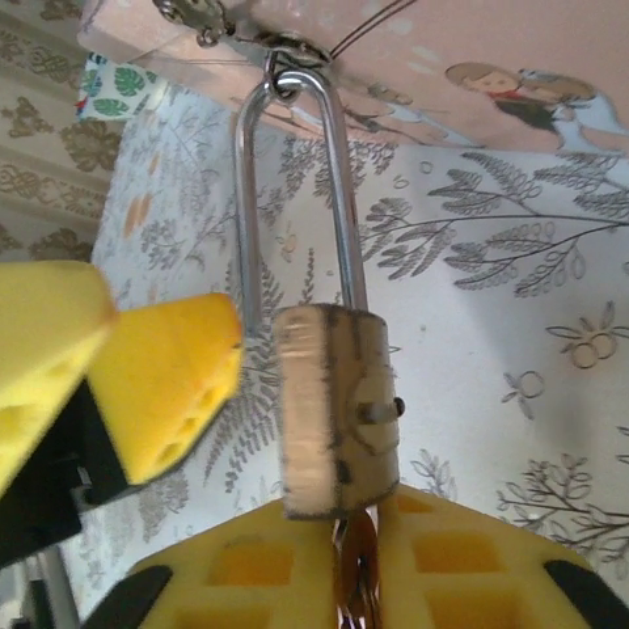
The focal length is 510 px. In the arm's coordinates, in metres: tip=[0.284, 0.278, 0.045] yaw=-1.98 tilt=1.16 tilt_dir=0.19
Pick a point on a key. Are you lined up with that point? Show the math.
Key: pixel (357, 585)
Going straight down, the gripper lands at: (470, 512)
Error right in the picture ≈ 0.007 m (measured parallel to the ground, though from here the point appears left of the landing spot)
Error up in the picture ≈ -0.012 m
Picture right, in the arm's axes = (cos(yaw), sin(yaw)) = (cos(-1.98), sin(-1.98)) = (-0.398, -0.917)
Picture up, in the arm's axes = (-sin(yaw), cos(yaw)) = (0.917, -0.398)
Move = error right * picture right + error up * picture up = 0.007 * (-0.398, -0.917) + (-0.012) * (0.917, -0.398) = (-0.014, -0.002) m
Goal = tip + move = (0.284, 0.278) + (-0.014, -0.002) = (0.270, 0.276) m
Length of the move = sqrt((-0.014)^2 + (-0.002)^2) = 0.014 m
Lined up (within 0.02 m)? 0.014 < 0.02, so yes
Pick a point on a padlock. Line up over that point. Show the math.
Padlock: pixel (334, 406)
Going straight down, the gripper lands at: (470, 512)
Error right in the picture ≈ 0.024 m (measured parallel to the ground, though from here the point appears left of the landing spot)
Error up in the picture ≈ 0.010 m
Picture right, in the arm's axes = (cos(yaw), sin(yaw)) = (cos(-1.98), sin(-1.98)) = (-0.398, -0.917)
Picture up, in the arm's axes = (-sin(yaw), cos(yaw)) = (0.917, -0.398)
Move = error right * picture right + error up * picture up = 0.024 * (-0.398, -0.917) + 0.010 * (0.917, -0.398) = (0.000, -0.026) m
Goal = tip + move = (0.284, 0.278) + (0.000, -0.026) = (0.284, 0.252) m
Length of the move = sqrt(0.000^2 + (-0.026)^2) = 0.026 m
Already lined up (within 0.02 m)? 0.026 >= 0.02, so no
